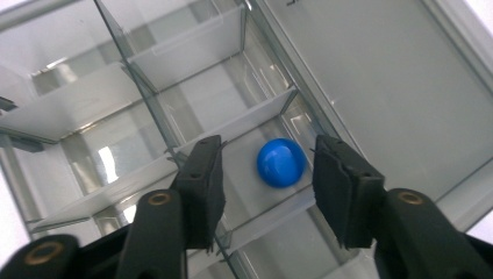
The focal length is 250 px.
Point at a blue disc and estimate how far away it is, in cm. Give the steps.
Location: (281, 162)
Endpoints: (281, 138), (281, 187)
Apparent size = 187 - 138 = 49 px
Real size ≈ 2.7 cm
Depth = focal length · real size / apparent size = 250 · 2.7 / 49 = 13.8 cm
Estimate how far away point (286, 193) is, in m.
0.15
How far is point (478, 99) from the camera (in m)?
0.16
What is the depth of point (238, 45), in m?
0.15
